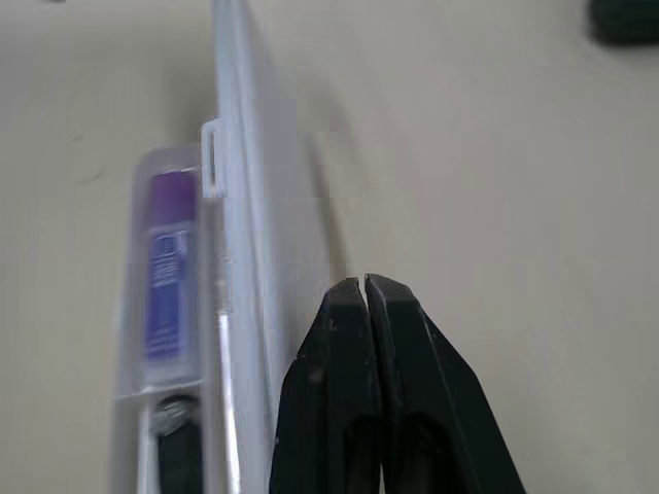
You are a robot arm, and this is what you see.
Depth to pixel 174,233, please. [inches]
about 7.8 in

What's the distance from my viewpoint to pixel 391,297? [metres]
about 0.077 m

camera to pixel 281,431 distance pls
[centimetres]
about 5.8 cm

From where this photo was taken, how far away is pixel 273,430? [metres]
about 0.074 m

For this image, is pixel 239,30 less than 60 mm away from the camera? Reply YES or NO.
NO

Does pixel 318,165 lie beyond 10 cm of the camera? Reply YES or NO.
YES

